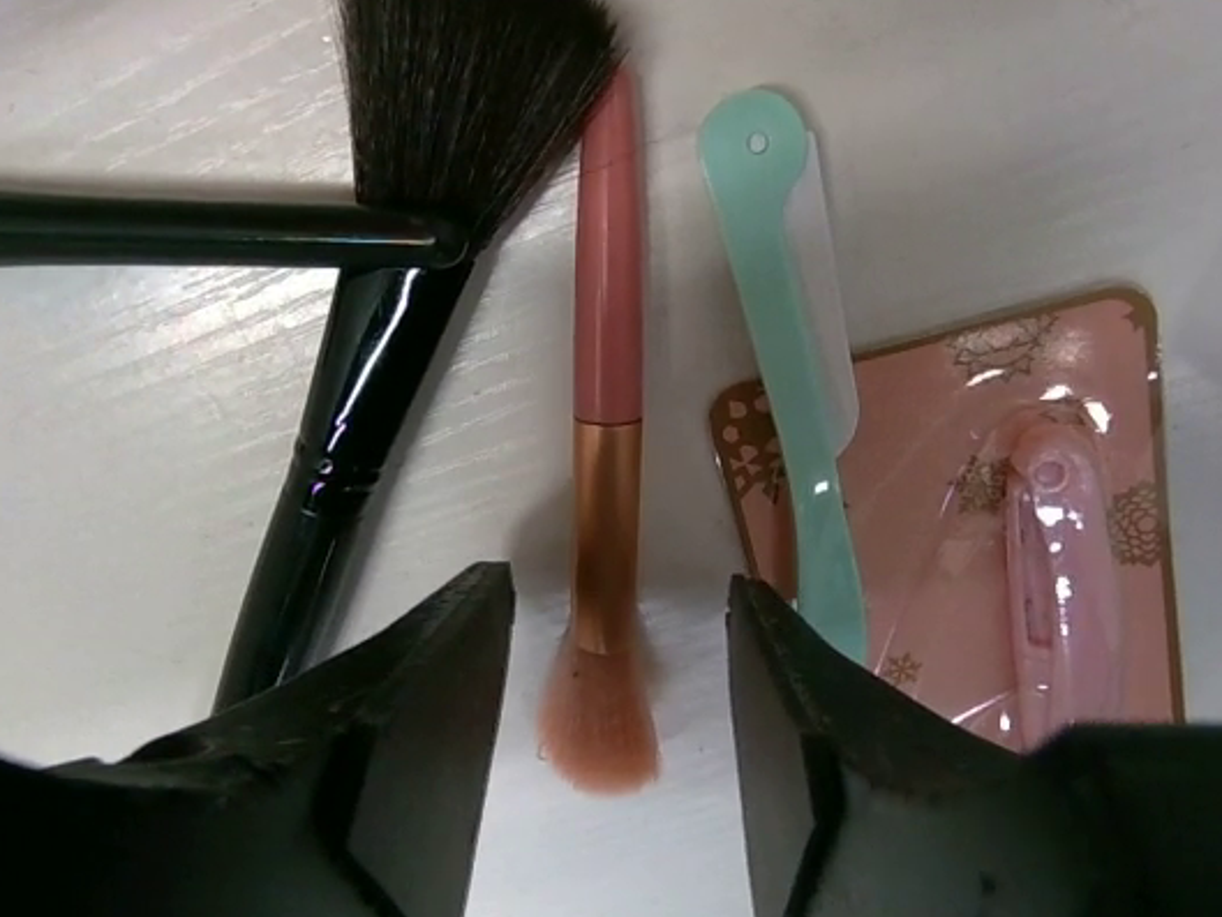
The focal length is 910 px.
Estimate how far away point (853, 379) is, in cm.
14.2
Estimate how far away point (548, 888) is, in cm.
18.6
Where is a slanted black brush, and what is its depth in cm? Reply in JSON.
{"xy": [481, 56], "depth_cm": 12.4}
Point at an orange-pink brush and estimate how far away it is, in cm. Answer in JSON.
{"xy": [599, 742], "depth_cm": 16.2}
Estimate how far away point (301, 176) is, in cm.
13.6
